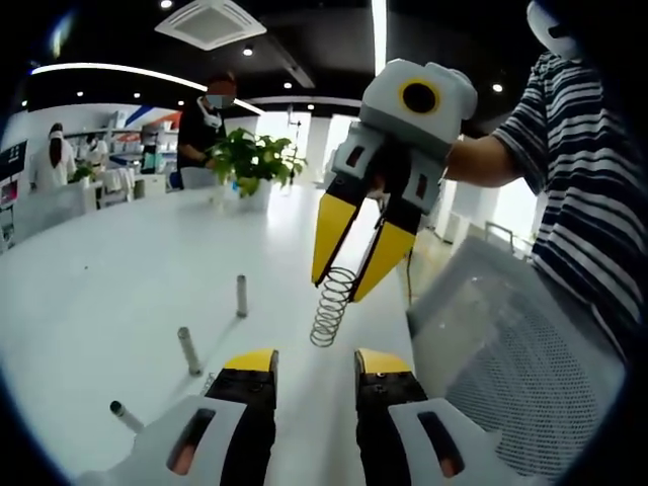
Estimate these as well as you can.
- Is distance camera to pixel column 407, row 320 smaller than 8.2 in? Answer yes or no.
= No
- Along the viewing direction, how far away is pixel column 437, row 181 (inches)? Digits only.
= 5.3
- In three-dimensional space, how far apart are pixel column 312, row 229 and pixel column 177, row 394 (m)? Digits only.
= 0.608
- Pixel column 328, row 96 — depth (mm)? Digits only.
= 3763
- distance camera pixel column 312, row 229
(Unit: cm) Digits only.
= 69.4
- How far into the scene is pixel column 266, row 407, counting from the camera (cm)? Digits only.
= 6.2
